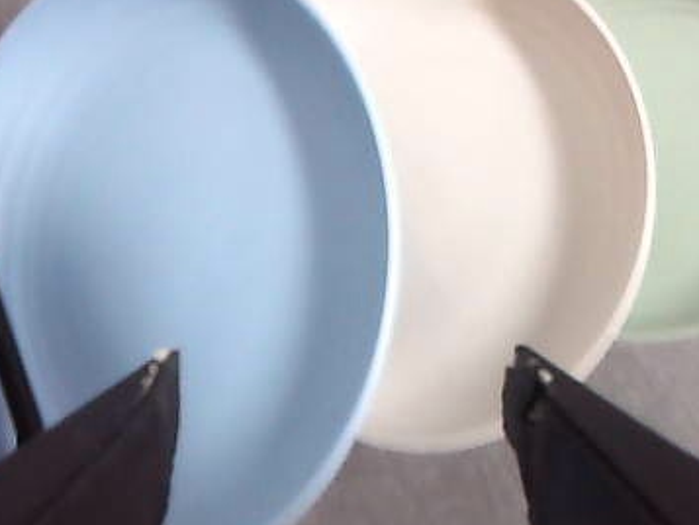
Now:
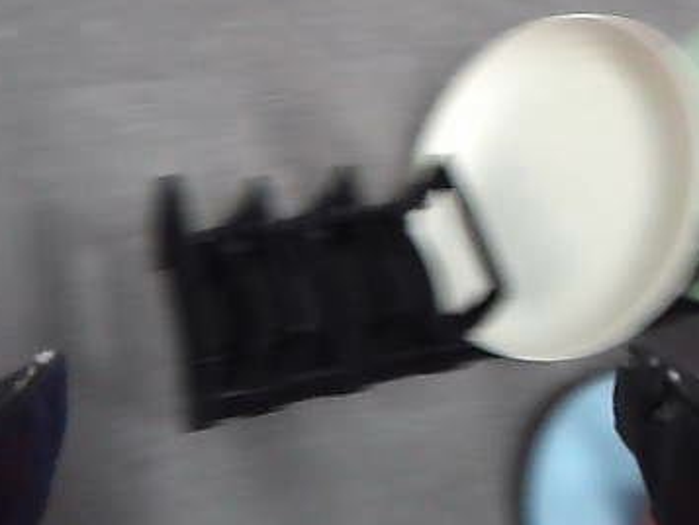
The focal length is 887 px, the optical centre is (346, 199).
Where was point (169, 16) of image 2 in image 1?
out of view
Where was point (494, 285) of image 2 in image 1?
hidden
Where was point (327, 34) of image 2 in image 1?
out of view
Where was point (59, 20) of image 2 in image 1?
out of view
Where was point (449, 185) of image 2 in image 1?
hidden
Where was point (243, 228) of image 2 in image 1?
out of view
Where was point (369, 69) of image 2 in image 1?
hidden
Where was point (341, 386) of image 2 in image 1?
hidden
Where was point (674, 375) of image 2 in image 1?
on the gripper
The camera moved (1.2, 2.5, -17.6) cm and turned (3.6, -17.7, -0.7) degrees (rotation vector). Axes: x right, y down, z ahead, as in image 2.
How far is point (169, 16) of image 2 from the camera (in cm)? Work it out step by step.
Match in image 1: out of view, so can't triangulate
Estimated depth ≈ 68.3 cm
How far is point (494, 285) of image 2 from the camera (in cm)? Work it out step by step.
Match in image 1: hidden, so can't triangulate
Estimated depth ≈ 49.8 cm
